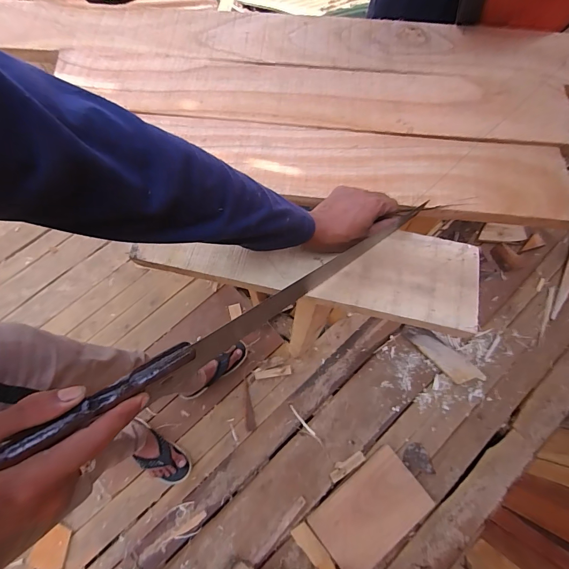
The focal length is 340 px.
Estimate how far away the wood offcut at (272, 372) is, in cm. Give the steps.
Endpoints: (253, 375), (291, 369)
Physical span: about 12.9 cm
Span in pixels = sqrt((291 - 253)^2 + (375 - 369)^2) = 38 px
Depth = focal length * physical span / span in pixels = 340 * 12.9 / 38 = 115.4 cm
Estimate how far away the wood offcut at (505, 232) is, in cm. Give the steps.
Endpoints: (480, 233), (527, 236)
Physical span: about 17.9 cm
Span in pixels = sqrt((527 - 480)^2 + (236 - 233)^2) = 47 px
Depth = focal length * physical span / span in pixels = 340 * 17.9 / 47 = 129.5 cm
